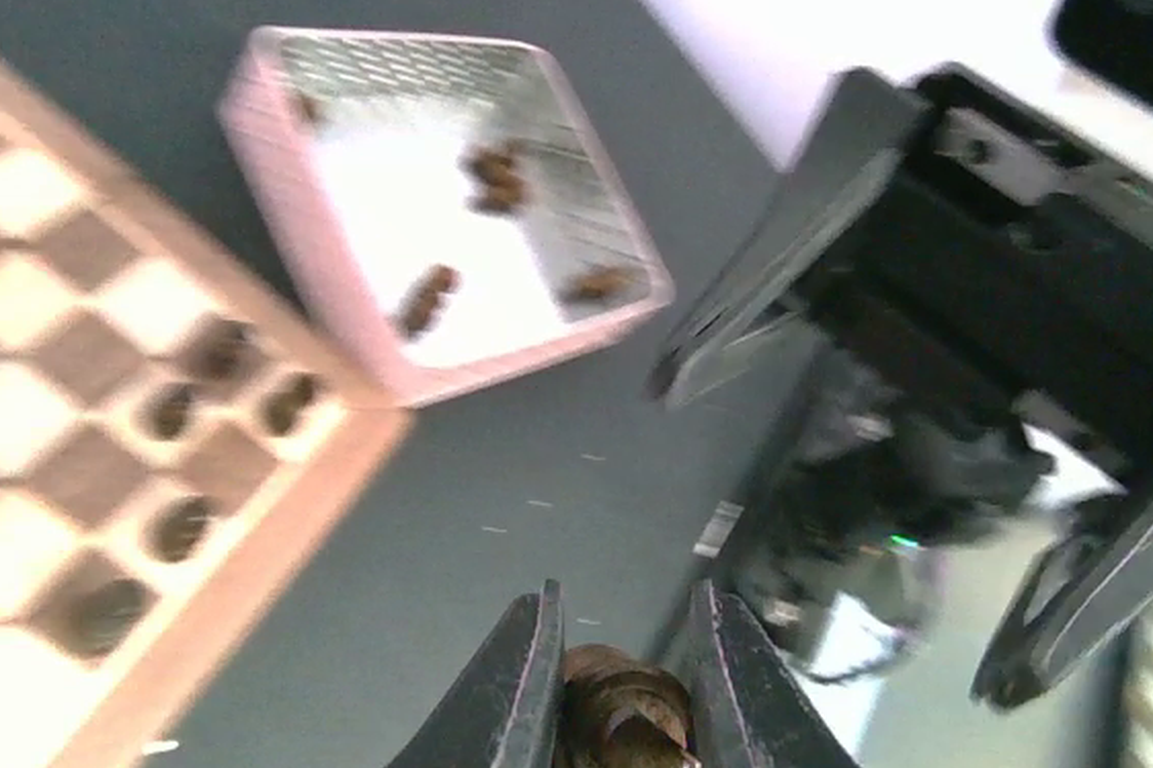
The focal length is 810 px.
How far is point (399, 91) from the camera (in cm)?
44.3
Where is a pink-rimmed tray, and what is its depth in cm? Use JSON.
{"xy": [294, 210], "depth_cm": 35.1}
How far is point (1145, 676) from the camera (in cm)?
64.4
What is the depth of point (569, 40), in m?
0.574
